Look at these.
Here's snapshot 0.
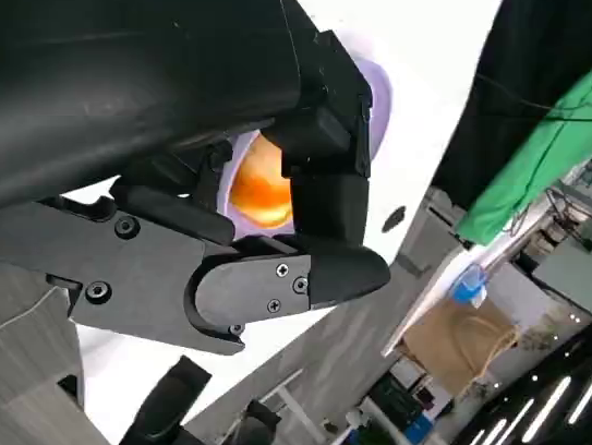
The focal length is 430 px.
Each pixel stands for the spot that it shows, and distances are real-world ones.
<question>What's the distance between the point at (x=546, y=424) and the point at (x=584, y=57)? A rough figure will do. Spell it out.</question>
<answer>four hundred ninety-six centimetres</answer>
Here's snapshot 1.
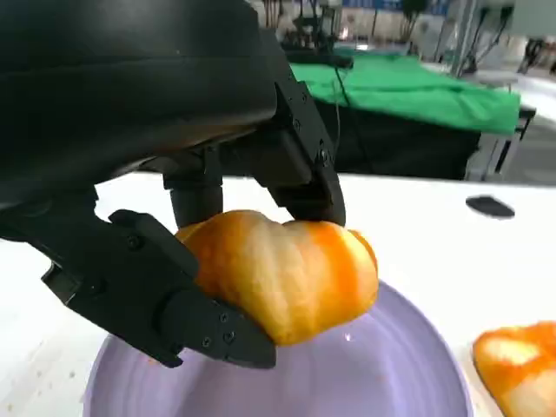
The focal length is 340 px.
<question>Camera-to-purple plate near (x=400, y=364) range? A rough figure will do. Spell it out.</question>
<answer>twenty-one centimetres</answer>
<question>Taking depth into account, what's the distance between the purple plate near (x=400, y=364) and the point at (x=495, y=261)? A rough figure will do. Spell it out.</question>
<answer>eighteen centimetres</answer>
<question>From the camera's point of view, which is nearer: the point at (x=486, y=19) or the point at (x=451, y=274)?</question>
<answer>the point at (x=451, y=274)</answer>
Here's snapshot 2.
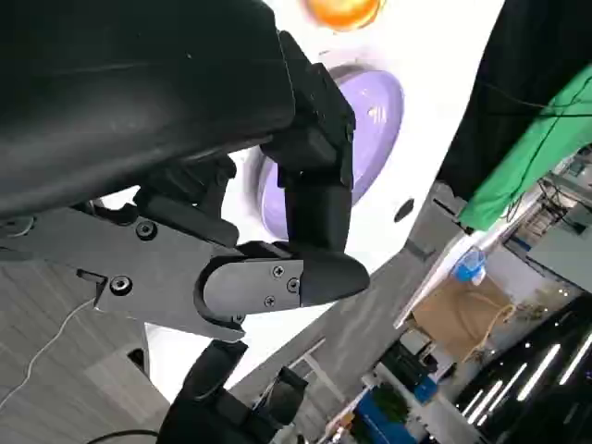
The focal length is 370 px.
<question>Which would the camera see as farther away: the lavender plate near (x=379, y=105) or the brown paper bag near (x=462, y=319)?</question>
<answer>the brown paper bag</answer>
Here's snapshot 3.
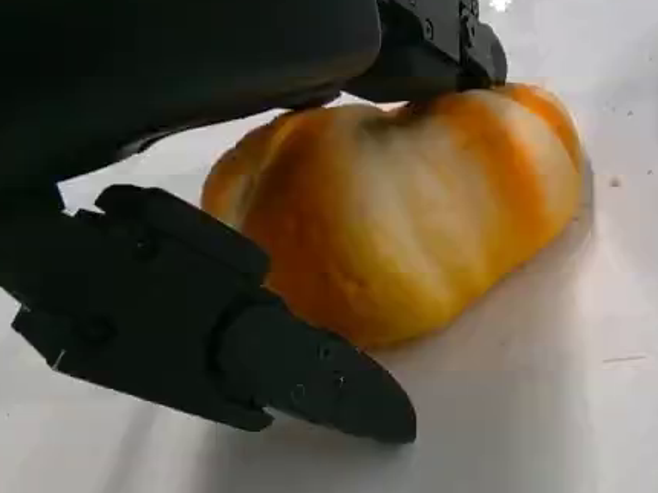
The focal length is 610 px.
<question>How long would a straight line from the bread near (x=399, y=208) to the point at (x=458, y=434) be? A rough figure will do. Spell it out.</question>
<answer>five centimetres</answer>
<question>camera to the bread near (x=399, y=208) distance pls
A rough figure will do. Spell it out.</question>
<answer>thirteen centimetres</answer>
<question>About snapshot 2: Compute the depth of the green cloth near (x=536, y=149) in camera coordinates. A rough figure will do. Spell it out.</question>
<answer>seventy-two centimetres</answer>
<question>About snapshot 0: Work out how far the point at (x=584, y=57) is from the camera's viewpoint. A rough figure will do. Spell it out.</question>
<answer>sixty-two centimetres</answer>
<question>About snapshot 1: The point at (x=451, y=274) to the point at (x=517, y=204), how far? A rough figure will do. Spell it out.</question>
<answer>twenty-two centimetres</answer>
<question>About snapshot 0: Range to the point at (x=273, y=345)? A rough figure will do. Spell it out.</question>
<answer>sixty-eight centimetres</answer>
